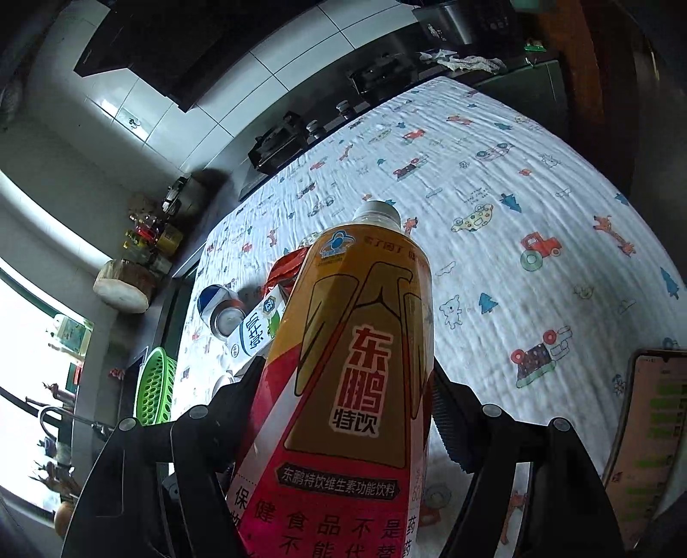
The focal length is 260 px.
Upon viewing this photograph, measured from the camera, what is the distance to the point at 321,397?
71 millimetres

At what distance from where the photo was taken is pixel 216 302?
363 mm

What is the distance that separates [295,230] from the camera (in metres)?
0.422

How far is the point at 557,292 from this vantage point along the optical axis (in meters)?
0.160

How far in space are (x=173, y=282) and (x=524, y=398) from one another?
110.6 cm

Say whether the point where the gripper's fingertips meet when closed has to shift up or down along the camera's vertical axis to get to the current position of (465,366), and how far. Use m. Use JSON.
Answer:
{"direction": "down", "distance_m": 0.022}

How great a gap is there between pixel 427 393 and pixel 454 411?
12mm

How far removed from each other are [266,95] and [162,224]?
711mm

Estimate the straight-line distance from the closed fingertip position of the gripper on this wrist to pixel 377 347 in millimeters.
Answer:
52

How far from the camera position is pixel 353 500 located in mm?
54

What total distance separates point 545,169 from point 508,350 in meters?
0.205

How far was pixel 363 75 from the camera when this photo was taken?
606 mm

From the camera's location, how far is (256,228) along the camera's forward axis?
0.525 metres

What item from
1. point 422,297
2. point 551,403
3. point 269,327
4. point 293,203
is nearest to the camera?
point 422,297

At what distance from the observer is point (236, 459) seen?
6.8cm

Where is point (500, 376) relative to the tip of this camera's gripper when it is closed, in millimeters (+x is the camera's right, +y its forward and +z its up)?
(116, 35, -26)

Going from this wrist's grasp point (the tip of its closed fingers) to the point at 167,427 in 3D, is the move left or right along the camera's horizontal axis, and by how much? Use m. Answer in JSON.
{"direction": "left", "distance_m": 0.060}

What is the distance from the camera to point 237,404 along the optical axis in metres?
0.079

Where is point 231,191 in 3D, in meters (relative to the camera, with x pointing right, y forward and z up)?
(-0.423, 0.893, 0.382)

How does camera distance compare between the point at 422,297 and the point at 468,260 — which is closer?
the point at 422,297

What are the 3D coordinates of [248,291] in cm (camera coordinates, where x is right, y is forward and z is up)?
(-15.8, 42.4, 0.1)

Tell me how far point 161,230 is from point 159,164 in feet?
1.307

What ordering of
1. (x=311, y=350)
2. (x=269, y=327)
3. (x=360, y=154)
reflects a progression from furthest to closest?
(x=360, y=154) > (x=269, y=327) > (x=311, y=350)

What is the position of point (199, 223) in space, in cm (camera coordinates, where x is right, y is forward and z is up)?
(-60.0, 96.9, 28.7)

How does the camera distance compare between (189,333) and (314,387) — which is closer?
(314,387)

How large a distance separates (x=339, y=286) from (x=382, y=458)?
0.059 m

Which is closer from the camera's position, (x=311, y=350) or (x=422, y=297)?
(x=311, y=350)
